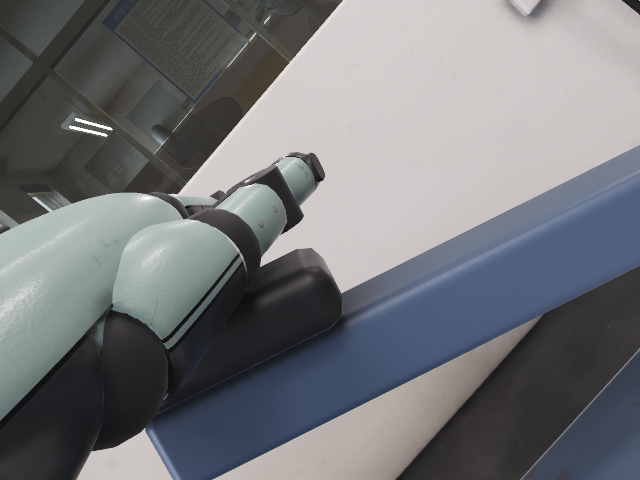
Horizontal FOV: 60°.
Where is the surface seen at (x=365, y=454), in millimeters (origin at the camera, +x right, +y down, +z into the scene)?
(34, 160, 413)

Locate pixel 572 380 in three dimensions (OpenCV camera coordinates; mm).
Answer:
(154, 86, 339)

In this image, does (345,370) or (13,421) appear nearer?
(13,421)

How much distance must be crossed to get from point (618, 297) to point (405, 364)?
10.93 inches

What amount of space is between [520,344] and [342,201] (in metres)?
0.171

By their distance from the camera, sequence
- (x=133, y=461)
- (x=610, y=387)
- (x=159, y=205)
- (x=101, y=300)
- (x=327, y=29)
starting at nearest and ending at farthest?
(x=101, y=300), (x=159, y=205), (x=610, y=387), (x=327, y=29), (x=133, y=461)

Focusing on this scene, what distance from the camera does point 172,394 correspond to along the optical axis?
9.6 cm

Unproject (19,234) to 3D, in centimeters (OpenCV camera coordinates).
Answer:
(-4.9, -0.1, 9.1)

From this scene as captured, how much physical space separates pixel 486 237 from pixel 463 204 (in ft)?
0.843

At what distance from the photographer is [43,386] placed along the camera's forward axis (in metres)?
0.067

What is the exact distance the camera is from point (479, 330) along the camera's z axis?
0.140 meters

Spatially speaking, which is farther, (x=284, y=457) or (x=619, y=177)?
(x=284, y=457)

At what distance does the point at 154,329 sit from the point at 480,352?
0.358m

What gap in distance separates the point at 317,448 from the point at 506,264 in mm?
313

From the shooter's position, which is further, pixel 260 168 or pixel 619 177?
pixel 260 168

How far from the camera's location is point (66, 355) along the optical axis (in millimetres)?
72

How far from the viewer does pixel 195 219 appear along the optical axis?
0.124 metres

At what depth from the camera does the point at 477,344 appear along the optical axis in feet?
0.463

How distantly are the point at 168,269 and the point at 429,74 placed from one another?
326 millimetres

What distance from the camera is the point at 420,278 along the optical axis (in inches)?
5.54

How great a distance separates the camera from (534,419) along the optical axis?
0.342m

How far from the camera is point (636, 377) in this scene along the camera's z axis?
0.216m

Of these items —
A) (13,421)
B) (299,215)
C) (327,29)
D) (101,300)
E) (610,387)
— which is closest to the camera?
(13,421)
